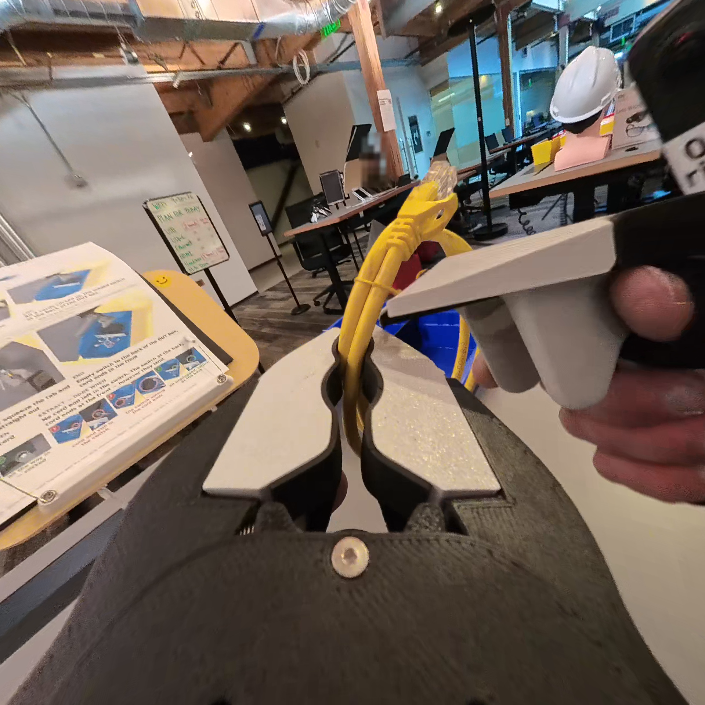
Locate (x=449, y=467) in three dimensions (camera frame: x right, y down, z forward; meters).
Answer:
(0.022, 0.026, 0.067)

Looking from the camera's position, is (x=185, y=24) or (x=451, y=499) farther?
(x=185, y=24)

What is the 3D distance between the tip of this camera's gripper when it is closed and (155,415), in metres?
0.325

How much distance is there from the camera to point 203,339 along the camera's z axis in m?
0.425

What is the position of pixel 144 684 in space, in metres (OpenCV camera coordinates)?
(-0.026, 0.042, 0.037)

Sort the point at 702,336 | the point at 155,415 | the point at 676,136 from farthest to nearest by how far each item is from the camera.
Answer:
the point at 155,415, the point at 676,136, the point at 702,336

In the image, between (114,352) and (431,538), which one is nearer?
(431,538)

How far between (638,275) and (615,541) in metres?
0.292

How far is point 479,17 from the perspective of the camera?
2.571 m

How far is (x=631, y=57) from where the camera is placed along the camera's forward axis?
5.10 inches

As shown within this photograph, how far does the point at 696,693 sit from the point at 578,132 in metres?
1.686

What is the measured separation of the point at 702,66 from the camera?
0.370ft

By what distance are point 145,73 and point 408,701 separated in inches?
216.10

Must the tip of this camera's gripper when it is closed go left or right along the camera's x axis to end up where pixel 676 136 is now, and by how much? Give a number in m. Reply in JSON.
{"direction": "right", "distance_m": 0.142}

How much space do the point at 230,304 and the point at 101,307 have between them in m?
4.635

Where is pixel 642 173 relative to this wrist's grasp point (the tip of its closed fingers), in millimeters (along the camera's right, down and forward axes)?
(1128, -685, 1007)

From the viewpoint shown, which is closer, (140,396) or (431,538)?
(431,538)

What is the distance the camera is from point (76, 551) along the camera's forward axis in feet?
1.507

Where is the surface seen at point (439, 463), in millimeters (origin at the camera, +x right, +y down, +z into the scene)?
(20, 26, 68)

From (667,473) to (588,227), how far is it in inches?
4.06

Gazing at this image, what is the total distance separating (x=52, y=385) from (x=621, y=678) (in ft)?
1.608

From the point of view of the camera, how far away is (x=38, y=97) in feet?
10.080

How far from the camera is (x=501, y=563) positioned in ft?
0.158

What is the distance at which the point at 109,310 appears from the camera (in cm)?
40.6

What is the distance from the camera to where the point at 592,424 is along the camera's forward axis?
127 millimetres

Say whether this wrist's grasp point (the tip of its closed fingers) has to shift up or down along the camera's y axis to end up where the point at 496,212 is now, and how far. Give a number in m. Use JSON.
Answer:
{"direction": "up", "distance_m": 2.039}

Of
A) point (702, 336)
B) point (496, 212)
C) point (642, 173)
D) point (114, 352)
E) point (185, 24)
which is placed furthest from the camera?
point (496, 212)
